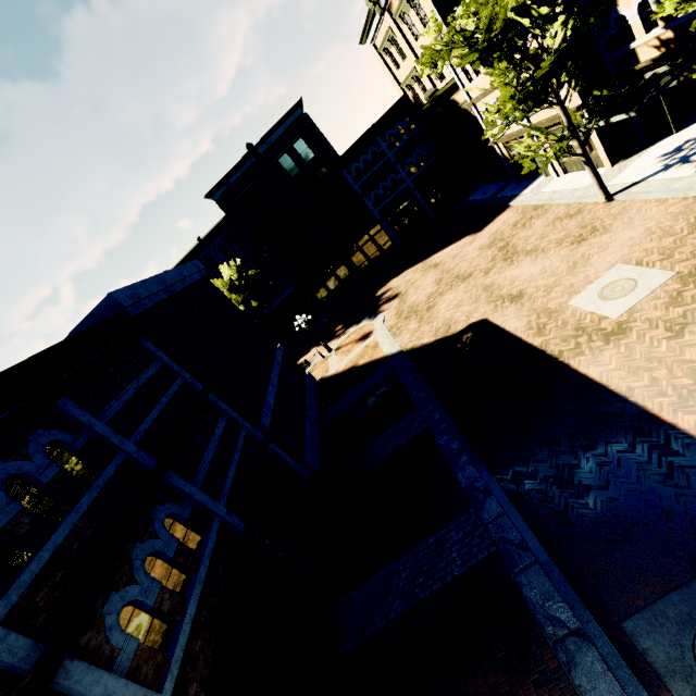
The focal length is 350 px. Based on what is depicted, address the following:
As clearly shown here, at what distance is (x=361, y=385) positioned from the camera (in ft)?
60.2

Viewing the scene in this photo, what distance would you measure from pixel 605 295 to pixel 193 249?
35.2 metres

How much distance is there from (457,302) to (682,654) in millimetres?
14566

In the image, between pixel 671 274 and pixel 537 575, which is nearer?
pixel 537 575

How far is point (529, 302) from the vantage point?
13844 millimetres

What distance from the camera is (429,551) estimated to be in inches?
352

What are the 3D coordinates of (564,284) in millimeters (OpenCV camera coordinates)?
(8202, -2405, 13156)

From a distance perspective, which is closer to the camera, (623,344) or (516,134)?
(623,344)

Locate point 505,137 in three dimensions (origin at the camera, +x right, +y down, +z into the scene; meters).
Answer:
(9.72, -13.02, 21.53)

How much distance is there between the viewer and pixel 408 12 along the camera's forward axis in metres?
22.1

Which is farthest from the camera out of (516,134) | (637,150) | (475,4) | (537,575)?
(516,134)

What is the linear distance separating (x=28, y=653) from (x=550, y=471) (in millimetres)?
9998

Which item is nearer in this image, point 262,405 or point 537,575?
point 537,575

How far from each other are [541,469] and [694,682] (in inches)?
162

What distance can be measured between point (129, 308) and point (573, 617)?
14298mm

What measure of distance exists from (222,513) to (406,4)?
96.5ft

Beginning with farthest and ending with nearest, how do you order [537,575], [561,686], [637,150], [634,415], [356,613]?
[637,150] > [356,613] > [634,415] > [537,575] > [561,686]

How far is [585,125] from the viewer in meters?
15.0

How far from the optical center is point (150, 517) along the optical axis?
7488 mm

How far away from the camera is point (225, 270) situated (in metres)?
31.8

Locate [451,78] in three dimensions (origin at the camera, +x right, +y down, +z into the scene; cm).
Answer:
(661, -1712, 2214)

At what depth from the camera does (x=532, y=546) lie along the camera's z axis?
7.41m

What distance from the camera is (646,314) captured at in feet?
32.1
